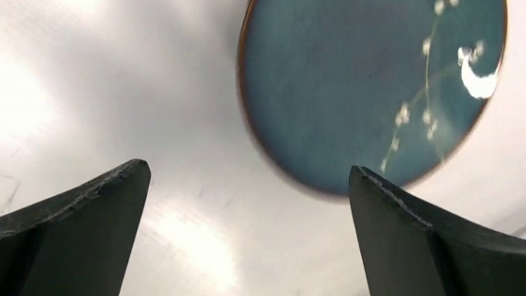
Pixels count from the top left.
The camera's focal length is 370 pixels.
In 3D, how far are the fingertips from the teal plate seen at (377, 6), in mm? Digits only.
178

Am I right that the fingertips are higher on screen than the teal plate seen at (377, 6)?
no

